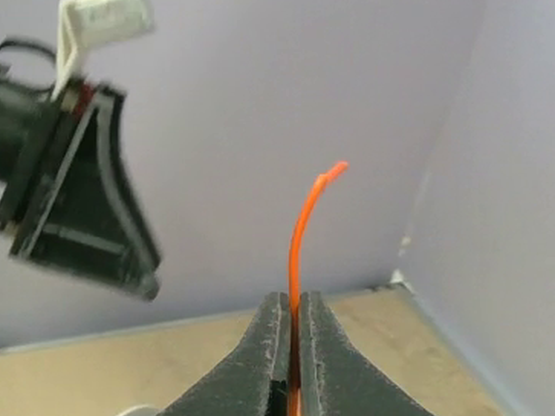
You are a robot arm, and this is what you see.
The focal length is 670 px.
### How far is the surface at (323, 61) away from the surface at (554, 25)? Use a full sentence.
The distance from the surface at (323, 61) to the surface at (554, 25) is 29.4 cm.

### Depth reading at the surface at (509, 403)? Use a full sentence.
Measured from the camera, the surface at (509, 403) is 92.5 cm away.

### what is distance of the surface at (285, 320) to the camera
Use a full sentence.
The depth of the surface at (285, 320) is 12.2 cm.

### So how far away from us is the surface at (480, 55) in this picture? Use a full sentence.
Seen from the camera, the surface at (480, 55) lies at a depth of 94.8 cm.

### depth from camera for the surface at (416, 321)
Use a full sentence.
The surface at (416, 321) lies at roughly 105.2 cm from the camera.

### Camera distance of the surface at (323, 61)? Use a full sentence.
The camera sees the surface at (323, 61) at a depth of 88.3 cm.

